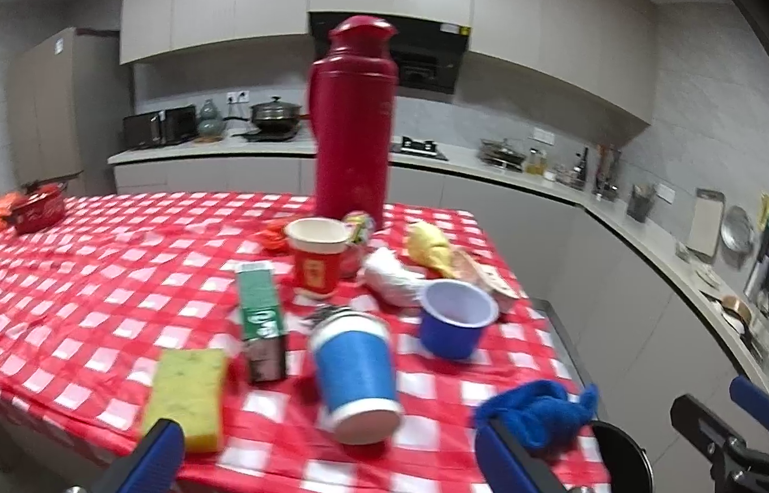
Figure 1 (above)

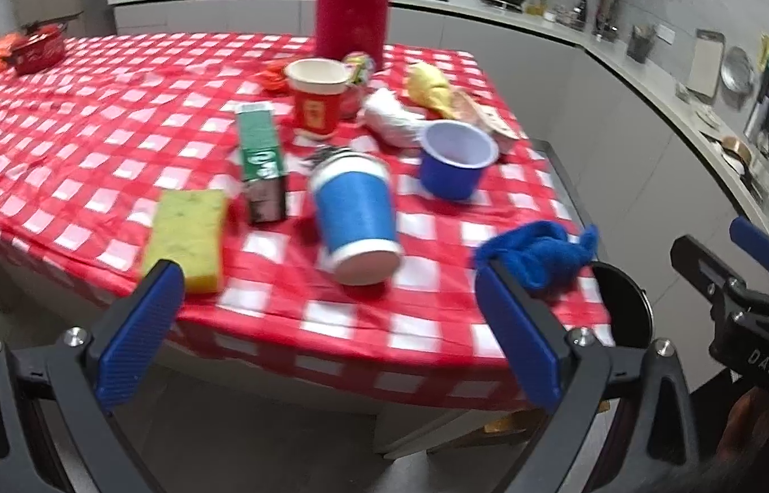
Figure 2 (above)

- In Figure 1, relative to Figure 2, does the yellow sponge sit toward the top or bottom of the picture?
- bottom
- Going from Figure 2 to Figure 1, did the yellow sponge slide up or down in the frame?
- down
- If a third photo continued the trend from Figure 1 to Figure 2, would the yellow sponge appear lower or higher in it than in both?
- higher
